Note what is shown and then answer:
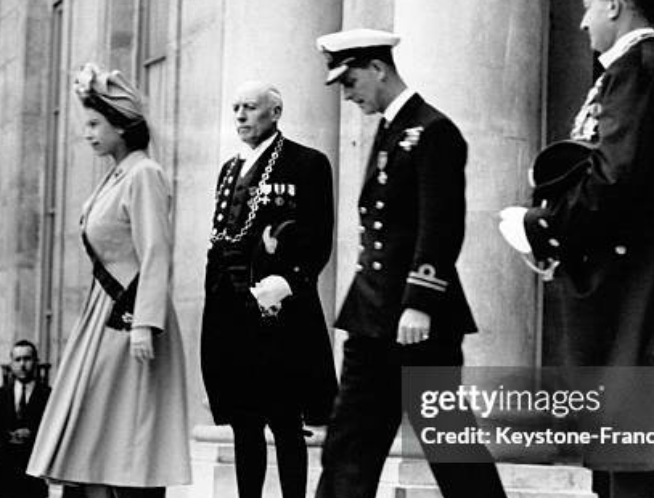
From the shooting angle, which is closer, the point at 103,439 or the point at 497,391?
the point at 103,439

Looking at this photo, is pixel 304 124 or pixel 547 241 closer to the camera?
pixel 547 241

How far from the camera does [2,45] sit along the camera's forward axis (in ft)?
66.4

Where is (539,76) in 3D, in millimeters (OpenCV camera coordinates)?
(979, -797, 9236)

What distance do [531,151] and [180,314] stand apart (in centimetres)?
347

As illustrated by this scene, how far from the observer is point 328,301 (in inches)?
418

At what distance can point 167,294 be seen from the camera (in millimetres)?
7221

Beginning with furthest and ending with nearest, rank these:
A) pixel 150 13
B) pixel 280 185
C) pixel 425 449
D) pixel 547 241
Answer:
pixel 150 13
pixel 280 185
pixel 425 449
pixel 547 241

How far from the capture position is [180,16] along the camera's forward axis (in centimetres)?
1290

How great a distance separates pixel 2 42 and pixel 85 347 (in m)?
13.3

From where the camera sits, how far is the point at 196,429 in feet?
36.3

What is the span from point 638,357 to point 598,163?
0.53 m

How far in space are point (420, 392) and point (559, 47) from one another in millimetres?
3381

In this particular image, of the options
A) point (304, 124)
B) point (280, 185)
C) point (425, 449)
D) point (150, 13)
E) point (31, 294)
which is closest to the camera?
point (425, 449)

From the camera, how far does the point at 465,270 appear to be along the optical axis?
889 centimetres

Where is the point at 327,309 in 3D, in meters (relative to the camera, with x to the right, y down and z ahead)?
(0.00, 0.32, 10.62)

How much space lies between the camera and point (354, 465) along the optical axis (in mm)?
6648

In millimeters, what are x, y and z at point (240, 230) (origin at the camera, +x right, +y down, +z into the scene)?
(-366, -78, 8423)

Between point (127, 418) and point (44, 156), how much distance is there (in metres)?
12.1

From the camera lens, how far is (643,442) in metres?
5.25

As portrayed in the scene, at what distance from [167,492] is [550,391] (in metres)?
3.83

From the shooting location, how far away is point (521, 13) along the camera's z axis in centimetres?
909

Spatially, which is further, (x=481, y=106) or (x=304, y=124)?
(x=304, y=124)
